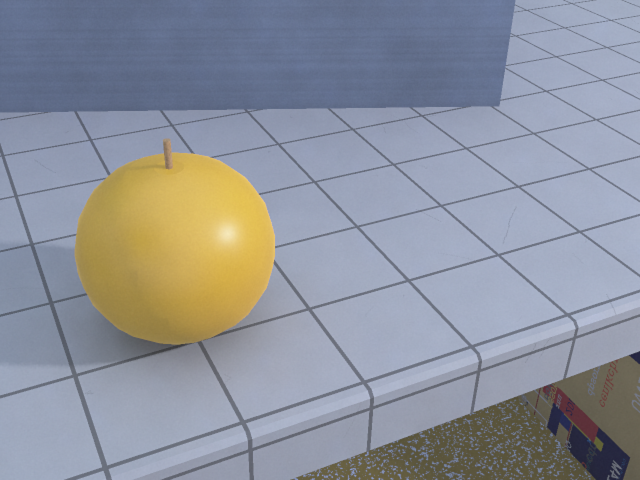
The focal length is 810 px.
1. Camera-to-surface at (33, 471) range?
242 millimetres
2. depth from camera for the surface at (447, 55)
452 millimetres
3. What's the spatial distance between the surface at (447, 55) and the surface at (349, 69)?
56 millimetres
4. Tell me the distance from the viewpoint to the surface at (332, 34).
441 millimetres
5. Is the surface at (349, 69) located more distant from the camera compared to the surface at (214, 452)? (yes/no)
yes
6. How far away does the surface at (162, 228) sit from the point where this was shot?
252 millimetres
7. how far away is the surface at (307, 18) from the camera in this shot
435 millimetres
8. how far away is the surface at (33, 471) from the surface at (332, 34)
285 millimetres
